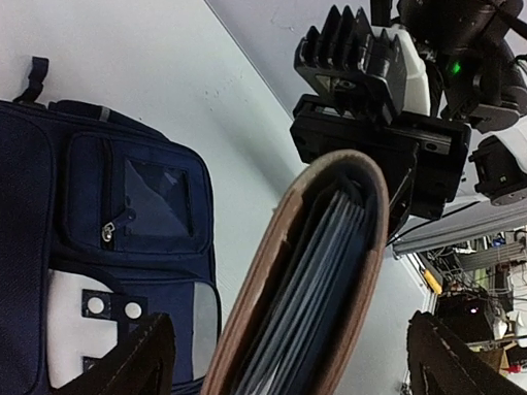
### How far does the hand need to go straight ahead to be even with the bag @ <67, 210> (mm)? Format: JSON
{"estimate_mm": 147}

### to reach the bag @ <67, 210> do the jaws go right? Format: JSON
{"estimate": false}

